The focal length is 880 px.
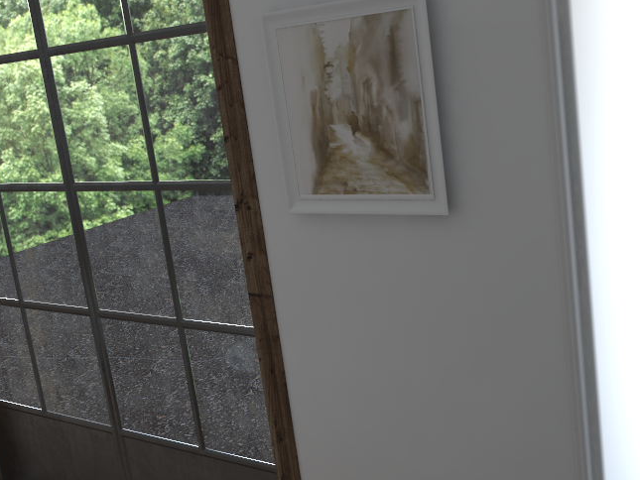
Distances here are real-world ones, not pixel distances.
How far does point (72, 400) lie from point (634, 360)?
6.58 ft

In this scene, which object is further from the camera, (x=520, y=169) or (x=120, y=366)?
(x=120, y=366)

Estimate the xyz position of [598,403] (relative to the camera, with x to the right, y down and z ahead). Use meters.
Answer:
(0.57, 0.33, 1.80)

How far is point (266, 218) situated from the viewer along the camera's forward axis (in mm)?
2184

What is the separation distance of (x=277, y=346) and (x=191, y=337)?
504 mm

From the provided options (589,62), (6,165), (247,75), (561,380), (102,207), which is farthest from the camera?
(6,165)

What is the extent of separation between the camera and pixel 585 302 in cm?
175

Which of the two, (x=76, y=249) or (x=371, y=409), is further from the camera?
(x=76, y=249)

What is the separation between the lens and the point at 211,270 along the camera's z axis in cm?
256

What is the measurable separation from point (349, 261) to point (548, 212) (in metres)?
0.51

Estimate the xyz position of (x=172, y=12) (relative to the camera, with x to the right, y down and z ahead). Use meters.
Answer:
(-0.41, -0.62, 2.39)

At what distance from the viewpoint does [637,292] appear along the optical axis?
6.50 feet

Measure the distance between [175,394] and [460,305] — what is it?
48.3 inches

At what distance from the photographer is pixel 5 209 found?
310 cm

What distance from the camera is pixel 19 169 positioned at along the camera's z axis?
2.99 m

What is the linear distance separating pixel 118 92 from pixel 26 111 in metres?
0.47

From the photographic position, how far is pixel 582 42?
1.67 metres

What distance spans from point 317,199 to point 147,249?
85 centimetres

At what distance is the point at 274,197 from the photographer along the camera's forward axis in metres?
2.15

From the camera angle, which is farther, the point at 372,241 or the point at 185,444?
the point at 185,444

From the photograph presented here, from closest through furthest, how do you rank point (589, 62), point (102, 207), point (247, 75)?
point (589, 62)
point (247, 75)
point (102, 207)

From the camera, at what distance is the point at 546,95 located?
1.68 m

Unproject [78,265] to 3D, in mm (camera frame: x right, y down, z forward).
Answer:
(-804, 84, 2929)
